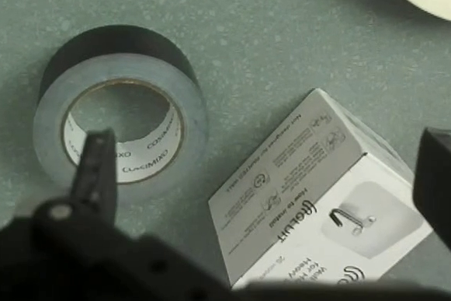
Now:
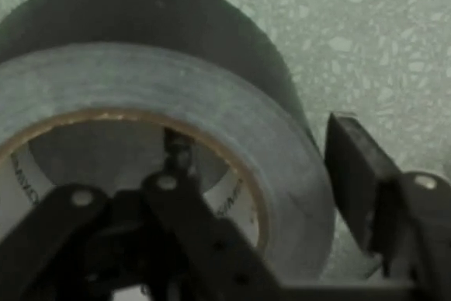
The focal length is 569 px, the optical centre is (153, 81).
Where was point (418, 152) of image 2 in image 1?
[249, 116]
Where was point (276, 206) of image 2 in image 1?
[188, 124]
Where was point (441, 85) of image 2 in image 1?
[258, 84]
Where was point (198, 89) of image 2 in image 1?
[163, 73]
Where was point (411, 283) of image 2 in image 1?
on the gripper
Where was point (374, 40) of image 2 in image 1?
[231, 62]
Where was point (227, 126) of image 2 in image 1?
[172, 88]
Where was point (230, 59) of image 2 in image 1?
[174, 63]
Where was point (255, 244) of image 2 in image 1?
[178, 141]
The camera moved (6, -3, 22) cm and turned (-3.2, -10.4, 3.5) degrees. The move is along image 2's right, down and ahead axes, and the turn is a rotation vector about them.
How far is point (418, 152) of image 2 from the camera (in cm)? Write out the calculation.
In image 1: (249, 116)
Lens distortion: small
Without the rotation = (249, 116) rotated by (3.2, 10.4, -3.5) degrees = (361, 76)
Disparity in y = 76 - 152 = -76 px
Pixels from centre = 76 - 81 = -5 px
Depth = (focal length · move down - pixels from centre · move ahead) / disparity = (569 · (-3) - (-5) · 22) / (-76) = (-1707 - (-110)) / (-76) = -1597 / (-76) = 21.0 cm
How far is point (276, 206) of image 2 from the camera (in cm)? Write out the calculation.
In image 1: (188, 124)
Lens distortion: small
Without the rotation = (188, 124) rotated by (3.2, 10.4, -3.5) degrees = (295, 87)
Disparity in y = 87 - 206 = -119 px
Pixels from centre = 87 - 81 = 6 px
Depth = (focal length · move down - pixels from centre · move ahead) / disparity = (569 · (-3) - 6 · 22) / (-119) = (-1707 - 132) / (-119) = -1839 / (-119) = 15.5 cm
